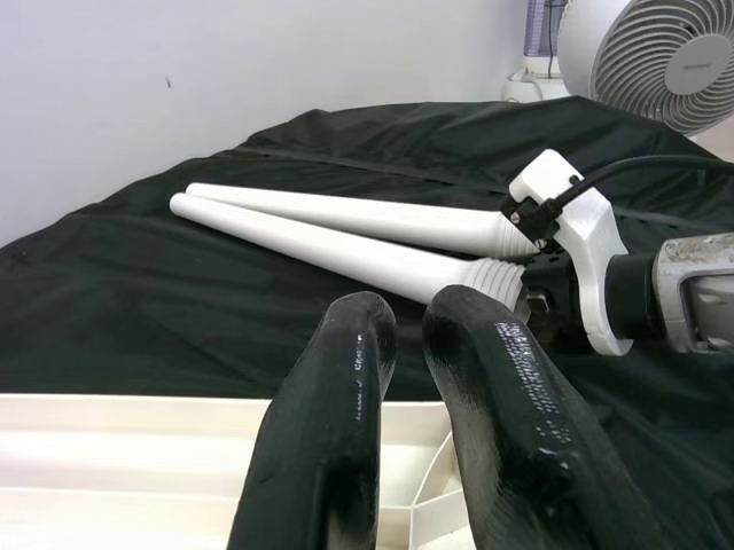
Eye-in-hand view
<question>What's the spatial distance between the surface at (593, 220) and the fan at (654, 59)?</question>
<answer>44.5 cm</answer>
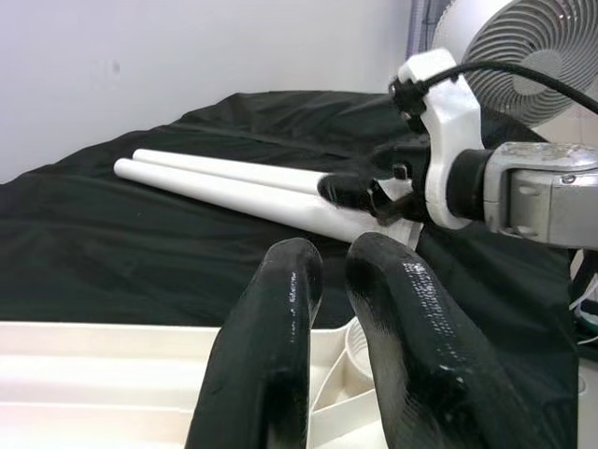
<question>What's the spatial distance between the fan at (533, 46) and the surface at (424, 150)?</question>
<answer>40.8 cm</answer>
